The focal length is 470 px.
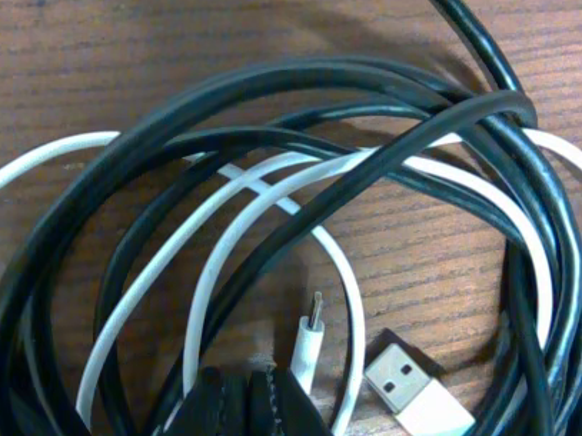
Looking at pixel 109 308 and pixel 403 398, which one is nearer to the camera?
pixel 109 308

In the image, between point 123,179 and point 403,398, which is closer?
point 123,179

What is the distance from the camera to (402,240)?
121 mm

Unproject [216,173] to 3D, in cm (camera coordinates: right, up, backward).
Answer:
(-1.7, 1.0, -10.7)

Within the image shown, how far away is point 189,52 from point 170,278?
0.052m

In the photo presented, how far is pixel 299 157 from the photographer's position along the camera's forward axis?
10.7cm

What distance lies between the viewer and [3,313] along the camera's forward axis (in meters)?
0.089

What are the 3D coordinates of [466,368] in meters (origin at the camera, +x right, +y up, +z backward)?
(0.046, -0.040, -0.127)

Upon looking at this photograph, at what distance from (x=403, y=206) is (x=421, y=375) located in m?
0.043

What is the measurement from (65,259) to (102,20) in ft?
0.176

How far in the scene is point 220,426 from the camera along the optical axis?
0.074 metres

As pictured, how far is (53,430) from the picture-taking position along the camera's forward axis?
3.70 inches

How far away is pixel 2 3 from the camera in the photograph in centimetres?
9.4

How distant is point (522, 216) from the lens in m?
0.117

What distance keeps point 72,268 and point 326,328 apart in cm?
6.2

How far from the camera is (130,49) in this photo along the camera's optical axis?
0.335ft

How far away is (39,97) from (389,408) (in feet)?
0.366

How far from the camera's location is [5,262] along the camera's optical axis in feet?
0.308

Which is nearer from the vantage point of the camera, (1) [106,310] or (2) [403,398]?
(1) [106,310]

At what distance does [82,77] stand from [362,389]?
3.93 inches

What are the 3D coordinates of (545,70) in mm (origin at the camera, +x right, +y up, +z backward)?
(69, 40, -135)
